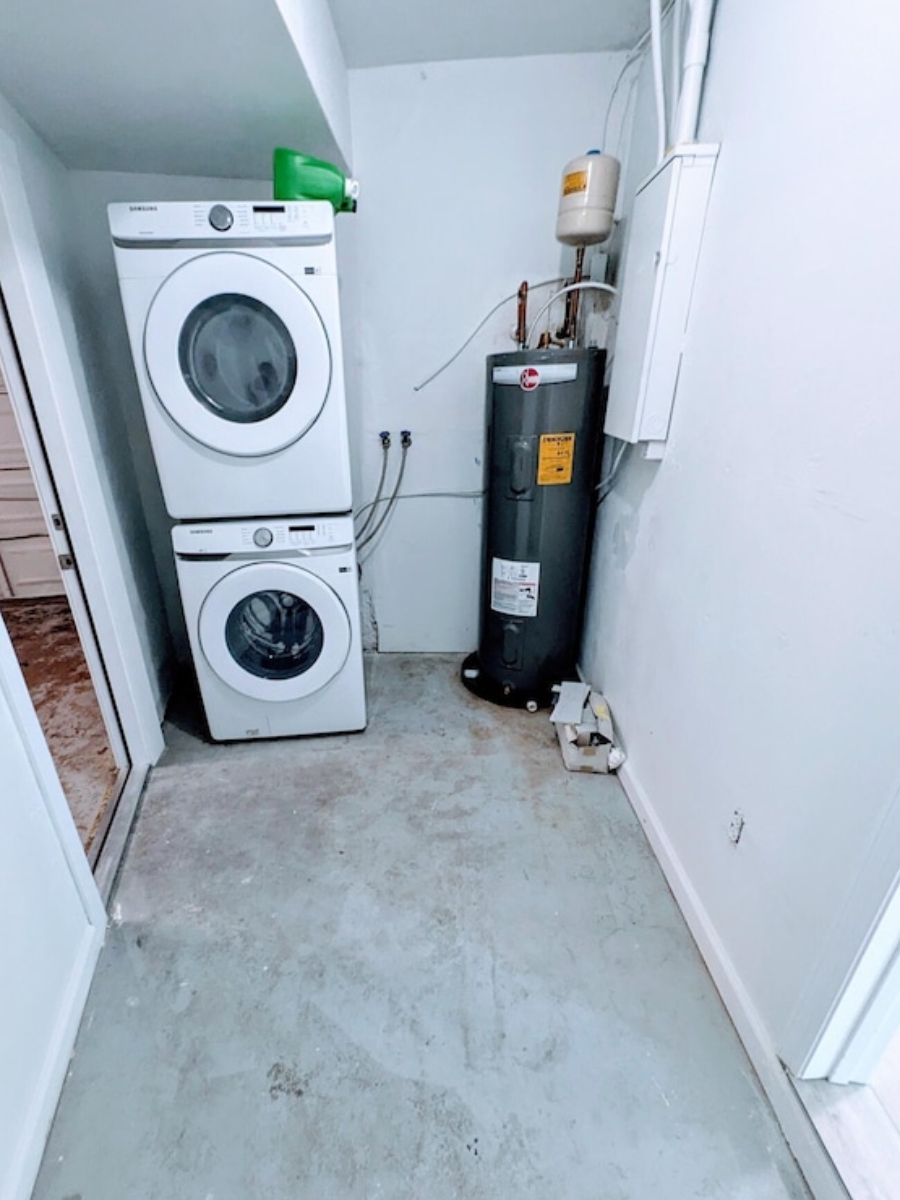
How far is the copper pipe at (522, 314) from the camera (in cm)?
207.9
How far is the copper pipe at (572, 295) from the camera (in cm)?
207.2
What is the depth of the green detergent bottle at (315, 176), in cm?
156.6
